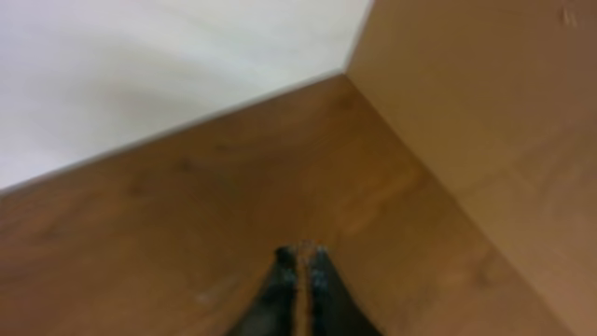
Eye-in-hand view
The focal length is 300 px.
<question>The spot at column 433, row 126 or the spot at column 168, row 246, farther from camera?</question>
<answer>The spot at column 433, row 126</answer>
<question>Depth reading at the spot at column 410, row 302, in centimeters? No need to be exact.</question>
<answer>53 centimetres</answer>
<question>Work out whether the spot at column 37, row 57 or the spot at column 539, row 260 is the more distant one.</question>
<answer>The spot at column 539, row 260</answer>
